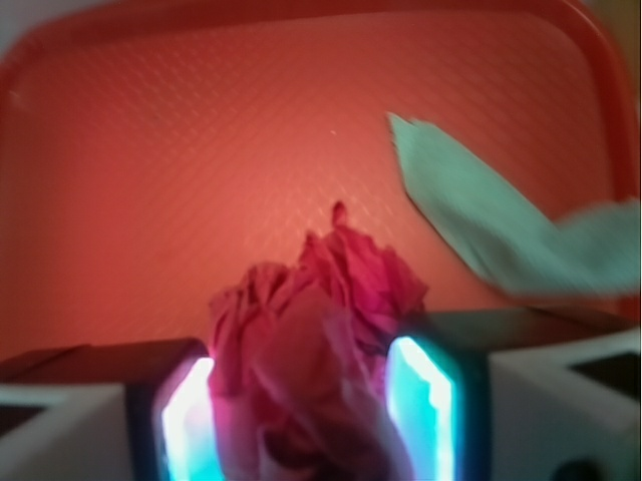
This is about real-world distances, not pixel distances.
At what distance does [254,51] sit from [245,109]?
36mm

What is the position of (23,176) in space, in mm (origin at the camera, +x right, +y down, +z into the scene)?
(-175, -43, 192)

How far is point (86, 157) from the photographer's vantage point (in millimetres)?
188

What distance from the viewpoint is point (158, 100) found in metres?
0.187

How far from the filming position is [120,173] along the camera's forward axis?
186 mm

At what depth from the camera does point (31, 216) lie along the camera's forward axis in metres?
0.189

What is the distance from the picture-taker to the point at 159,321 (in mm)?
177

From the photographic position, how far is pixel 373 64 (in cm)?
17.9

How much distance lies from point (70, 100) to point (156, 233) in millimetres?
105

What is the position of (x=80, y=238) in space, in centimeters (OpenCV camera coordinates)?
(-12.9, -0.4, 18.5)

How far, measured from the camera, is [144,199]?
18.3 centimetres

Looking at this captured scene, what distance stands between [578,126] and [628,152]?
3.0 cm

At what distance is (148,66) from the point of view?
0.625 ft

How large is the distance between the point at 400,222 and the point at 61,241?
0.632 ft
